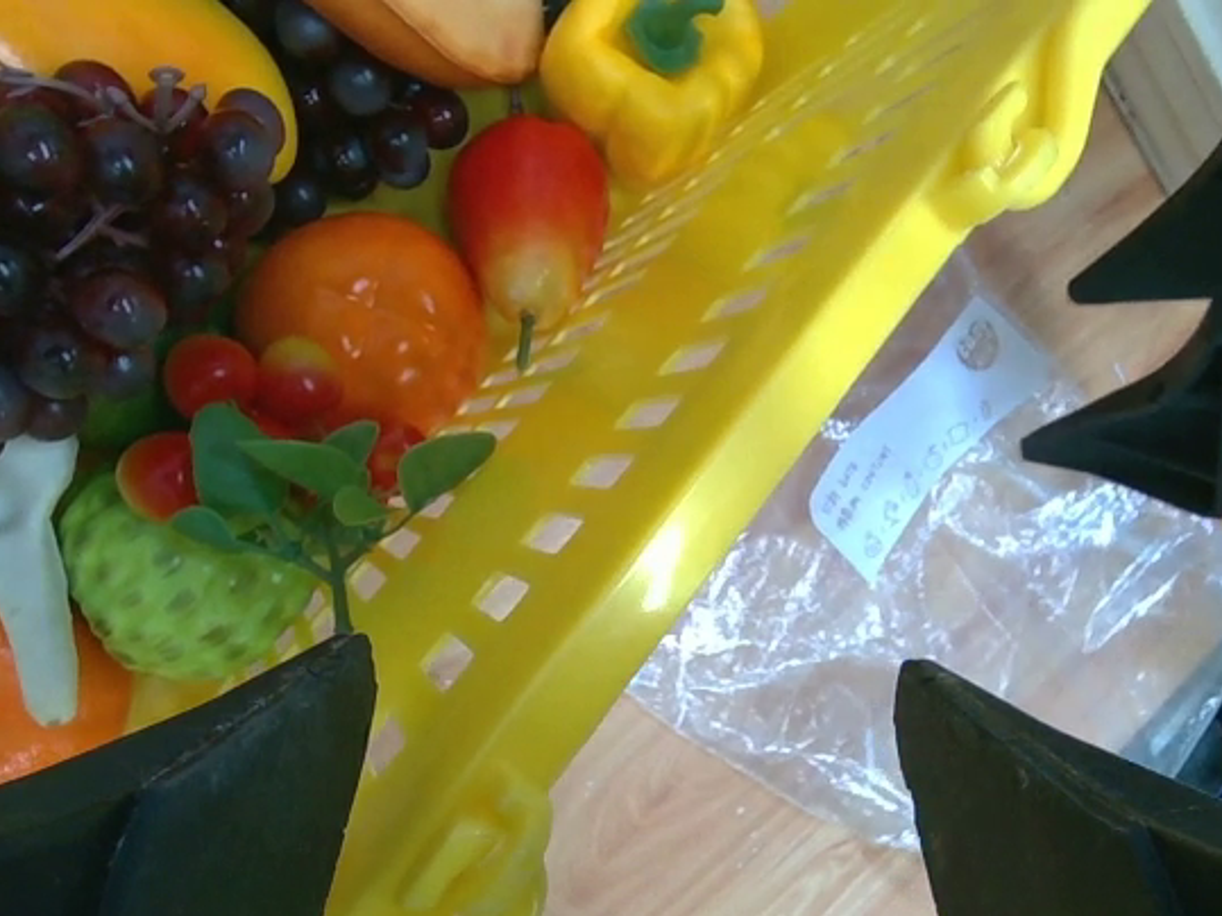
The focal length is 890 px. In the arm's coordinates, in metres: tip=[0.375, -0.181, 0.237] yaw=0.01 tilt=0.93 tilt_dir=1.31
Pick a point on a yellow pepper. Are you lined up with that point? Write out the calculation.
Yellow pepper: at (654, 78)
Spot straight below the gripper: (630, 662)
Error right in the image ≈ 0.053 m
Error up in the image ≈ 0.182 m
Image right, in the arm's axes = (cos(yaw), sin(yaw)) = (cos(0.01), sin(0.01)) = (1.000, 0.010)
Image up, in the arm's axes = (-sin(yaw), cos(yaw)) = (-0.010, 1.000)
Move = error right × image right + error up × image up = 0.053 × (1.000, 0.010) + 0.182 × (-0.010, 1.000) = (0.051, 0.183) m
New position = tip + move = (0.375, -0.181) + (0.051, 0.183) = (0.426, 0.002) m
Distance to move = √(0.051² + 0.183²) = 0.190 m
Lined up (within 0.02 m)? 0.190 ≥ 0.02, so no
